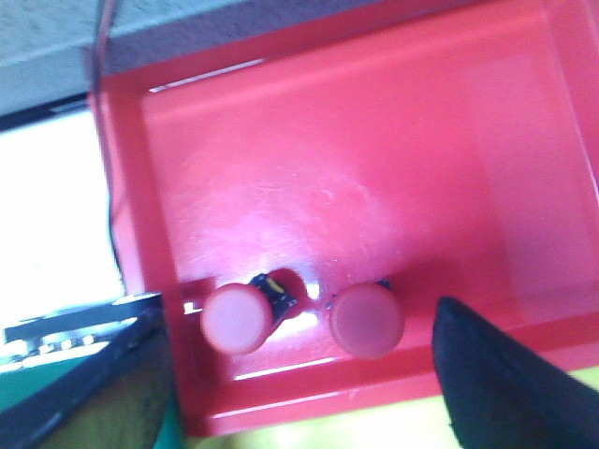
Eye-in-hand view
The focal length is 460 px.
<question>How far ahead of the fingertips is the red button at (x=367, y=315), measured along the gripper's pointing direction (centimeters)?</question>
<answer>10.2 centimeters.</answer>
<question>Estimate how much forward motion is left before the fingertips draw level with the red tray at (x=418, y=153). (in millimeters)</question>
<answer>208 millimeters.</answer>
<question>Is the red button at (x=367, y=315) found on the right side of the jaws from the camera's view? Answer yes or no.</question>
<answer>Yes.</answer>
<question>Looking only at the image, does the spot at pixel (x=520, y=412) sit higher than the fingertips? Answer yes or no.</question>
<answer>No.</answer>
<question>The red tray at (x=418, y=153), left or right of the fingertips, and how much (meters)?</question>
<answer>0.078 meters right.</answer>
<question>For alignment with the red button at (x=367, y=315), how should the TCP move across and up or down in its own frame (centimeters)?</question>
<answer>3.2 centimeters right; 5.9 centimeters down.</answer>
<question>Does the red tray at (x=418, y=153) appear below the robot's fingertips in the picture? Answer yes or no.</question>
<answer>No.</answer>
